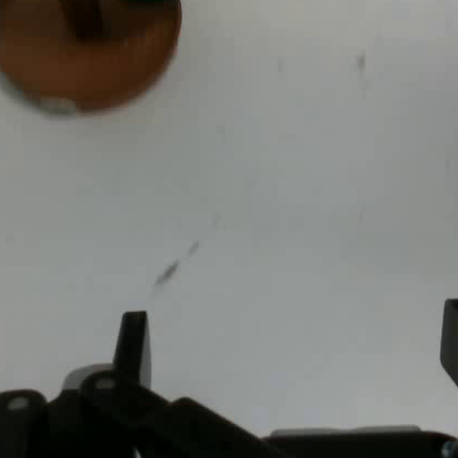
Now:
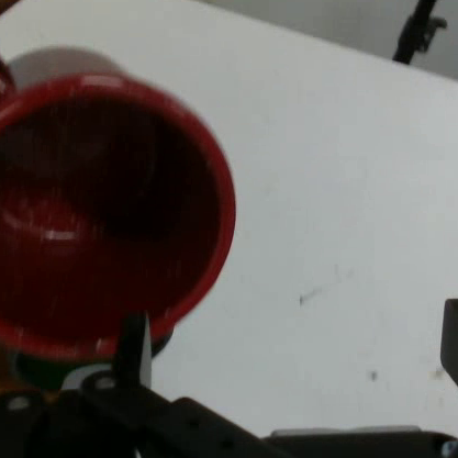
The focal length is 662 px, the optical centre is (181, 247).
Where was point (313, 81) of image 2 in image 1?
out of view
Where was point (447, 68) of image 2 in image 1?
out of view
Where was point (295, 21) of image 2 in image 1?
out of view
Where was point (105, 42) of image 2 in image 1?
out of view
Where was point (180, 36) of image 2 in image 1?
out of view
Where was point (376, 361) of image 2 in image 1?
out of view
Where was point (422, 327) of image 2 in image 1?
out of view
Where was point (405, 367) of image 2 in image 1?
out of view
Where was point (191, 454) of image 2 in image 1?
on the gripper
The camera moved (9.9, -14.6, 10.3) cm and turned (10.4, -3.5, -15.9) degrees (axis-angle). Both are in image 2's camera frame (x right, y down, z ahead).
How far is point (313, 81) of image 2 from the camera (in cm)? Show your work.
In image 1: out of view, so can't triangulate
Estimated depth: about 60.4 cm
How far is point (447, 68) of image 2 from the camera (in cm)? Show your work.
In image 1: out of view, so can't triangulate
Estimated depth: about 111.5 cm
